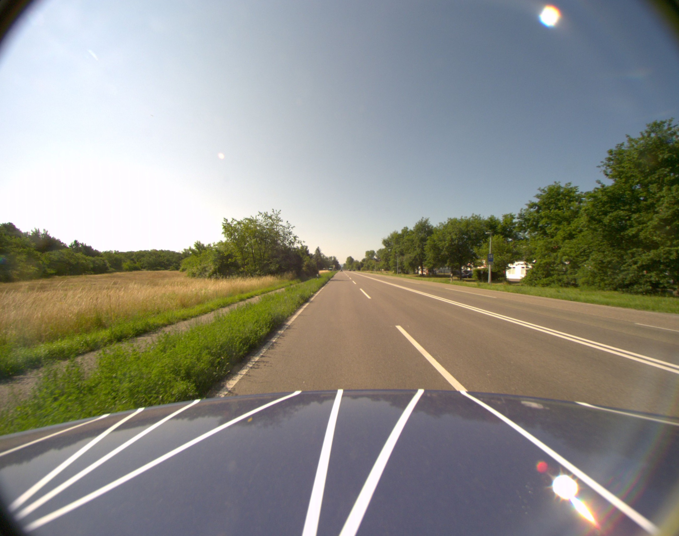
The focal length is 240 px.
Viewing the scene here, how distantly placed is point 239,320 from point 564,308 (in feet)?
40.9

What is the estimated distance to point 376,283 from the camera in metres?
24.3

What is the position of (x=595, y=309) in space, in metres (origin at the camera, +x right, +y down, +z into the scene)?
(10.64, 1.62, 9.96)

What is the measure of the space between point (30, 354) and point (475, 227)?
42.3 metres

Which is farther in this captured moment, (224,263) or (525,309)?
(224,263)

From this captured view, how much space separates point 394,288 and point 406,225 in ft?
196

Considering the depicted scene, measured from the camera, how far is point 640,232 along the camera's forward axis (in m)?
13.4

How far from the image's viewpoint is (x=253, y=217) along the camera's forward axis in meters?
35.1

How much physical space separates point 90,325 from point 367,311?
8.20m

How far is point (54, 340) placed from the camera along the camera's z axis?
17.9 ft

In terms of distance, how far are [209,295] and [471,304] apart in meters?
12.6

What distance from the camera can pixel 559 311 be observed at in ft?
30.0

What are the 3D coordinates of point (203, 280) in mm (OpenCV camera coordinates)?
(-18443, 1358, 32043)

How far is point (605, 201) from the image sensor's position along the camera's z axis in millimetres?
15216

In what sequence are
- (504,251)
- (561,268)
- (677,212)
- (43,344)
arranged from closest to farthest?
(43,344)
(677,212)
(561,268)
(504,251)

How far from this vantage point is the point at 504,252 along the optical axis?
2844cm

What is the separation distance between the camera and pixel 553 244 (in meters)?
23.6

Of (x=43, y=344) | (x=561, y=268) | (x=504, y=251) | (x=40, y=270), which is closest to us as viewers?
(x=43, y=344)

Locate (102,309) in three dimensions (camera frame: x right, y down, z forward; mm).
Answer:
(-6961, 1140, 6958)

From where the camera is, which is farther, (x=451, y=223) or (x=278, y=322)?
(x=451, y=223)

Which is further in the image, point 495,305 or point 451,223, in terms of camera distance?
point 451,223

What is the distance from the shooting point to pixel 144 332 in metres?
6.57

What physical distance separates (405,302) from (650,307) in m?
9.24
